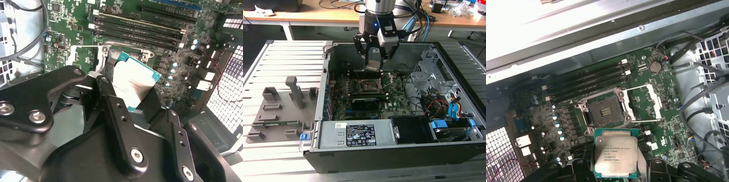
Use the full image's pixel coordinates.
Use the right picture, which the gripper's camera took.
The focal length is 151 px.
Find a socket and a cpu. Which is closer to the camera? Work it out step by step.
Socket: pixel (604, 111), depth ≈ 28.3 cm
Cpu: pixel (616, 153), depth ≈ 14.7 cm
Depths: 14.7 < 28.3
Closer to the camera: cpu
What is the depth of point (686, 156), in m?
0.30
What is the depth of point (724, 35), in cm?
22.5
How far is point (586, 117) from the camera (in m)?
0.28
